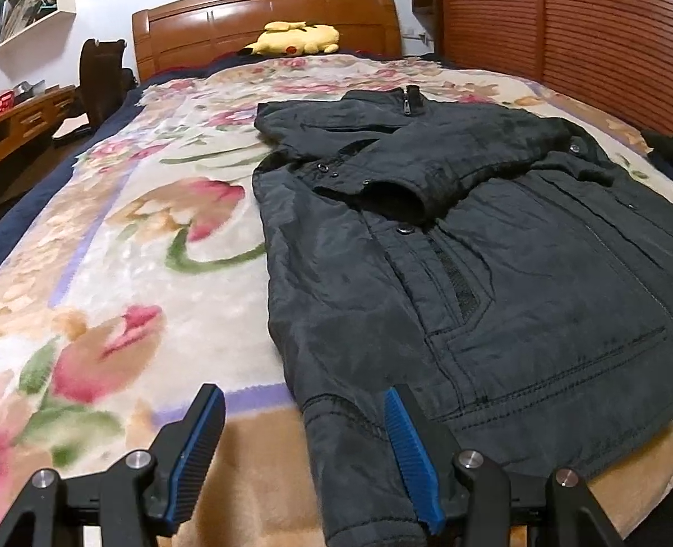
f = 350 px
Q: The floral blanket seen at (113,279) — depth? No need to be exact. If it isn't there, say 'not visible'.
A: Depth: 9 inches.
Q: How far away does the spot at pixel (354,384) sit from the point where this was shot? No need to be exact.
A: It's about 5 inches away.
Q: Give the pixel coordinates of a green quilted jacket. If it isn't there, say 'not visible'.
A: not visible
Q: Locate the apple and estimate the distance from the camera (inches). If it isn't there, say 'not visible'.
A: not visible
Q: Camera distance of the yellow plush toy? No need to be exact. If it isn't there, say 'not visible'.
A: Depth: 54 inches.
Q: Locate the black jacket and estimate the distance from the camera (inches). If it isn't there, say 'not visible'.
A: (506,266), 8 inches
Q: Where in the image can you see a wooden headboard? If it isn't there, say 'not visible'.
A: (265,13)
